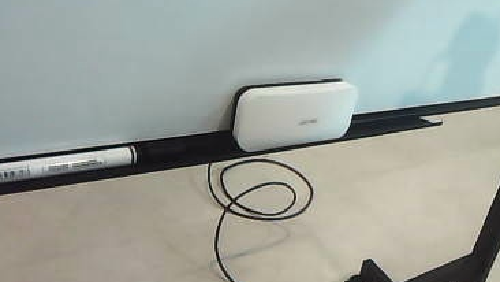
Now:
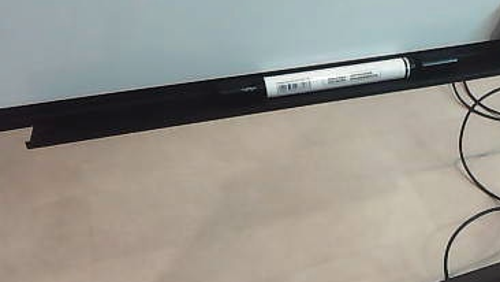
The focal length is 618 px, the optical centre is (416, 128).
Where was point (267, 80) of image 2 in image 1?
out of view
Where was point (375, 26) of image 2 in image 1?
[100, 118]
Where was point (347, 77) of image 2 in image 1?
[70, 165]
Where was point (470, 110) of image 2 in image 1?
[226, 209]
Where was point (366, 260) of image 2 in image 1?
out of view
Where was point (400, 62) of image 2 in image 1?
[127, 150]
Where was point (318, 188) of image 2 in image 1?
out of view
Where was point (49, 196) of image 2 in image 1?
out of view
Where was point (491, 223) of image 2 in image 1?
out of view
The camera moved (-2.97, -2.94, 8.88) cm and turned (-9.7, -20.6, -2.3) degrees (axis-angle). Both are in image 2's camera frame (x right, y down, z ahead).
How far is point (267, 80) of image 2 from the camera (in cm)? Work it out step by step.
Same point in image 1: out of view, so can't triangulate
Depth ≈ 42.9 cm
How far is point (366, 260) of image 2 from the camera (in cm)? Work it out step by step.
Same point in image 1: out of view, so can't triangulate
Depth ≈ 116.2 cm
